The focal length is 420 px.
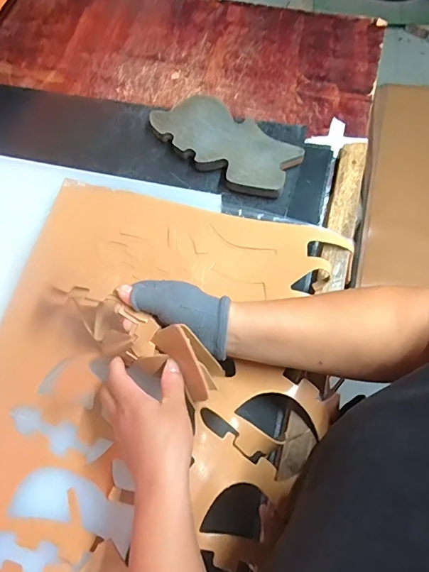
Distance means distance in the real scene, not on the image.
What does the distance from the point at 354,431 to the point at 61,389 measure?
1.035 feet

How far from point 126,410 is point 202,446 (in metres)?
0.080

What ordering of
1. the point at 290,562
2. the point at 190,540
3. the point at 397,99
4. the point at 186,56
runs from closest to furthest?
1. the point at 290,562
2. the point at 190,540
3. the point at 186,56
4. the point at 397,99

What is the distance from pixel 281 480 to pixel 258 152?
39.6 cm

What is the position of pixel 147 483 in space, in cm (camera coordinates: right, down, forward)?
(-5.1, 14.9, 31.6)

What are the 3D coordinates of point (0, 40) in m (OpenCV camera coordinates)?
(-0.359, -0.412, 0.703)

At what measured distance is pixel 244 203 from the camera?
558 millimetres

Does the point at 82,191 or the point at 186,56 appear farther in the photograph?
the point at 186,56

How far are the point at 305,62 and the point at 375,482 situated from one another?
0.629 m

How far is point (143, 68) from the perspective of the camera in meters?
0.670

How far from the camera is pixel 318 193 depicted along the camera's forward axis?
56.6 cm

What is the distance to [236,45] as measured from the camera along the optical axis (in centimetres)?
67.4

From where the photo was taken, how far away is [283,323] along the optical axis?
38.3cm

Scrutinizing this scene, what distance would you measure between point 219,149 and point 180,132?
6.2cm

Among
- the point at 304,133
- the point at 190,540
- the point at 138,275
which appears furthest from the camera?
the point at 304,133

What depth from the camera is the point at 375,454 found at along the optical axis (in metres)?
0.239

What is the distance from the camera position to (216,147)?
0.566 m

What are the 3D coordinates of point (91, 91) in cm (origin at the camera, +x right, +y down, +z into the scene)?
(-19.0, -30.2, 65.1)

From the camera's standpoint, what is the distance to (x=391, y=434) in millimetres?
239

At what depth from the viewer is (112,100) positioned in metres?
0.636

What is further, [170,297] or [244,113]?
[244,113]

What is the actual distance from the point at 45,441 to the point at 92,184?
313mm

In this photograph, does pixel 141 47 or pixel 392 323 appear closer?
pixel 392 323
